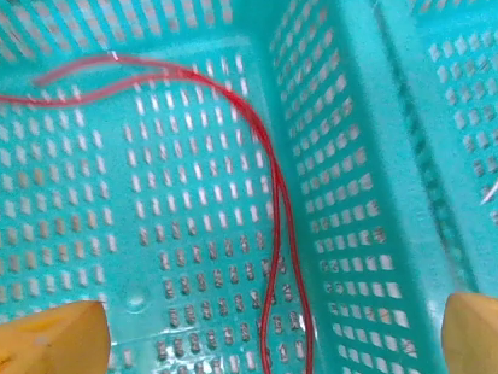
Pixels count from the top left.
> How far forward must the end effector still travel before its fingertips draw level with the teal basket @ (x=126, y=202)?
15.7 centimetres
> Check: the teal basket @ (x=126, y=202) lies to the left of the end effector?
Yes
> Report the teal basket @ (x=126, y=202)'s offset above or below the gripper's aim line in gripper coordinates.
7.1 centimetres down
